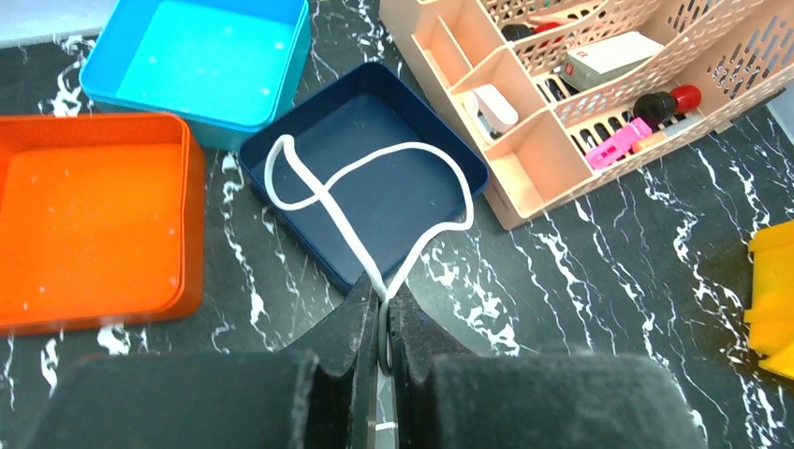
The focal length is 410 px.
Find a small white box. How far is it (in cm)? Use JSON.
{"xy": [596, 63], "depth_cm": 47.4}
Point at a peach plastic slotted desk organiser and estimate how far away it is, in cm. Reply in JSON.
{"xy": [726, 37], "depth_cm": 45.2}
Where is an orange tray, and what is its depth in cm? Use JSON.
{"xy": [103, 172], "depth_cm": 40.4}
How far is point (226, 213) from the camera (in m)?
0.410
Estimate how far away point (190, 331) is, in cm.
37.2
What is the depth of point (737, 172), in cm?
51.3
